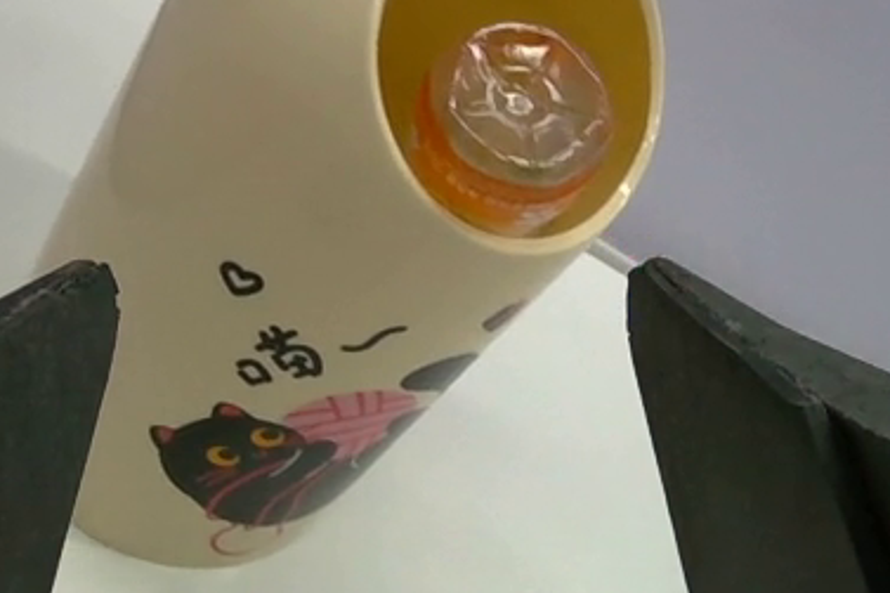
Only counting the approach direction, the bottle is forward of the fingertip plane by 4.6 inches.
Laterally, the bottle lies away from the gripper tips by 1.6 inches right.
